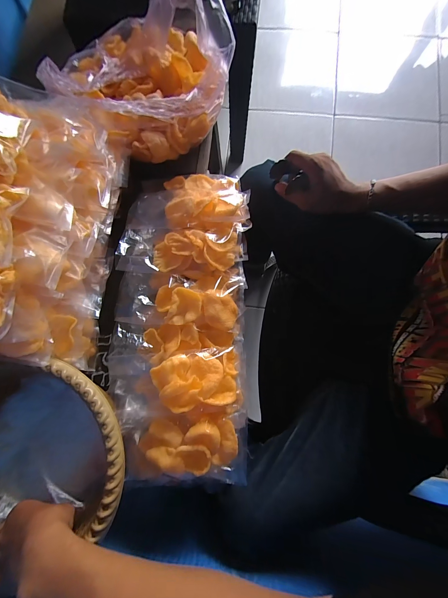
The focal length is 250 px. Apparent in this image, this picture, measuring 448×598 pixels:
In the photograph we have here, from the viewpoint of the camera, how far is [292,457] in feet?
1.271

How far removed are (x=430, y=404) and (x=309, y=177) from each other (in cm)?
33.9

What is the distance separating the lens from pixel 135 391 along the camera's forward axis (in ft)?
1.288

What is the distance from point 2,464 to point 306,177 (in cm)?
64.5

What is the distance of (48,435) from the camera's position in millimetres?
374

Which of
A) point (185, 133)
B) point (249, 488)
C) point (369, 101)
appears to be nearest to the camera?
point (249, 488)

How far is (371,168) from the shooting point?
3.695ft

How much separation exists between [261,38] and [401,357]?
1514 mm

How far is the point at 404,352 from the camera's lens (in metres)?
0.343

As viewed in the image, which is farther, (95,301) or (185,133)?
(185,133)

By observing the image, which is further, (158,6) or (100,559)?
(158,6)

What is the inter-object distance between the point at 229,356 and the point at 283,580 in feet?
1.051

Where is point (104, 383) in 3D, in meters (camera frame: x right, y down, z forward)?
(-0.212, 0.149, 0.425)

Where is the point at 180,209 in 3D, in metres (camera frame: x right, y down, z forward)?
(-0.075, -0.143, 0.411)

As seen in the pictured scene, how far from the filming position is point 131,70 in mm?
454

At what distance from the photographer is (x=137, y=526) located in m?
0.376

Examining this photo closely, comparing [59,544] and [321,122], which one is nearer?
[59,544]

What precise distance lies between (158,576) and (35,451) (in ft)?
0.966

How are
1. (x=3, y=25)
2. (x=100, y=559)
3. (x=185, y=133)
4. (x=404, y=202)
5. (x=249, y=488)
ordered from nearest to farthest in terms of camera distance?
(x=100, y=559), (x=249, y=488), (x=404, y=202), (x=185, y=133), (x=3, y=25)

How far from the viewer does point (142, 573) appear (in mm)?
199

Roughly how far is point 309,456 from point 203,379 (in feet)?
0.673

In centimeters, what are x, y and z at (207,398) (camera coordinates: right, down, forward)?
(-2.6, 14.0, 34.6)

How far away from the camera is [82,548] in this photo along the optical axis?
0.212m
